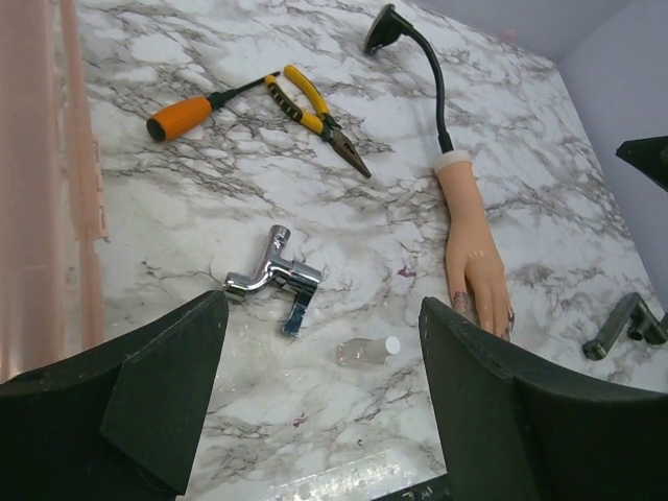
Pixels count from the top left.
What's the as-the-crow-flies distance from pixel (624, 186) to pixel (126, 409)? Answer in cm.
Roughly 97.1cm in a straight line.

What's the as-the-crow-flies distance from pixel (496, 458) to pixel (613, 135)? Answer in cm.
Roughly 97.3cm in a straight line.

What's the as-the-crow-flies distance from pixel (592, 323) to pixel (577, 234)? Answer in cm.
Roughly 15.8cm in a straight line.

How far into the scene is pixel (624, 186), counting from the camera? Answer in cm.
81.0cm, roughly.

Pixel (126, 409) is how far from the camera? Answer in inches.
Somewhere near 3.2in.

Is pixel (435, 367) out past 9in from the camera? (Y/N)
N

